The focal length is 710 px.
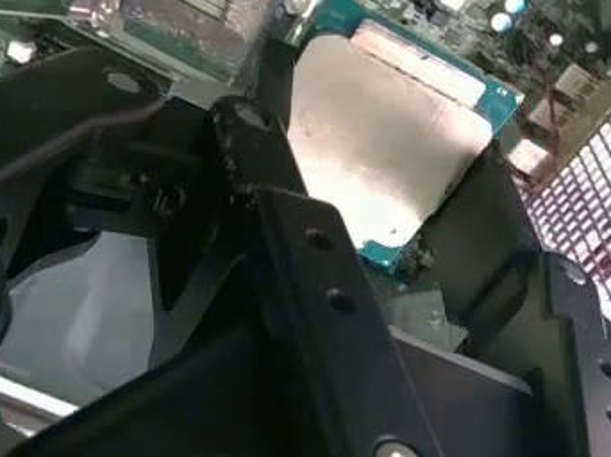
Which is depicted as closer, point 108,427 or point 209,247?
point 108,427

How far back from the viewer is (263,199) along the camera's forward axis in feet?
0.304

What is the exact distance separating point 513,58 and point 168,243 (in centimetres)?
23.5

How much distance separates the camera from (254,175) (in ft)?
0.324

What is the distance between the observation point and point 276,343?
0.259 ft

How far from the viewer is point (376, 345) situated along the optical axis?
0.078 meters

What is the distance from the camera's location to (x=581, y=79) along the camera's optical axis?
292 millimetres

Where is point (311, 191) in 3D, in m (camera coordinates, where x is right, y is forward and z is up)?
(0.001, 0.149, 0.008)

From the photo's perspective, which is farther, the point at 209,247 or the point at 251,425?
the point at 209,247

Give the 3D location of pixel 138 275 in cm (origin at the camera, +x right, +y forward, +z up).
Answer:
(-6.8, 29.6, -1.9)

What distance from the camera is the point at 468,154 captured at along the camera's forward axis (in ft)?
0.480

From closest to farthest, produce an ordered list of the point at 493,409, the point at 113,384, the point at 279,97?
1. the point at 493,409
2. the point at 279,97
3. the point at 113,384

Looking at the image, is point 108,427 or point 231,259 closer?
point 108,427

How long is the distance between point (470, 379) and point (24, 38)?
0.884 feet

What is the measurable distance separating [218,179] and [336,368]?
0.041 m

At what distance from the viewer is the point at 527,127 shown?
30.3cm

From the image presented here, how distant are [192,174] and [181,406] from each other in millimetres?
46

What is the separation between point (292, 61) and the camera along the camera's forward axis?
0.139 m

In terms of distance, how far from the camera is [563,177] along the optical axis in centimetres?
29.3

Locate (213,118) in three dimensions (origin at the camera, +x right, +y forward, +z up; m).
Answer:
(-0.015, 0.113, 0.018)

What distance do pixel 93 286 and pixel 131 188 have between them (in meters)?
0.183

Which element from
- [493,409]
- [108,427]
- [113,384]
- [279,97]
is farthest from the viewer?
[113,384]

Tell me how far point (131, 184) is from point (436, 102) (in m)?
0.066
